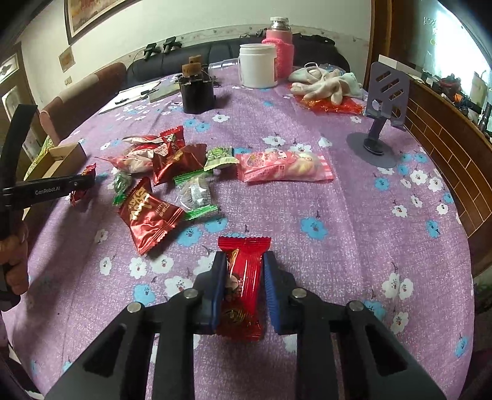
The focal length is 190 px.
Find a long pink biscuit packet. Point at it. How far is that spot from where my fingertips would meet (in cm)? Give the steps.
Where the fingertips would meet: at (246, 259), depth ≈ 12.9 cm
Long pink biscuit packet: at (284, 168), depth ≈ 17.5 cm
Ahead = object depth - fingertip depth = 17.5 - 12.9 = 4.6 cm
Right of the fingertips ≈ 3.7 cm
Down from the fingertips ≈ -7.4 cm
Distance = √(ahead² + right² + down²) = √(4.6² + 3.7² + (-7.4)²) = 9.5 cm
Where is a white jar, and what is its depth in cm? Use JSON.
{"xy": [257, 65], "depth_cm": 32.1}
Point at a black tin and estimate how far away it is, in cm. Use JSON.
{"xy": [197, 94], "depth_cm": 26.7}
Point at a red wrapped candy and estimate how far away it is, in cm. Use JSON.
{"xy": [243, 286], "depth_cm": 10.1}
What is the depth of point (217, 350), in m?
0.097
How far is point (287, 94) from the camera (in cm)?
33.5
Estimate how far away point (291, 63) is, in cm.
38.5
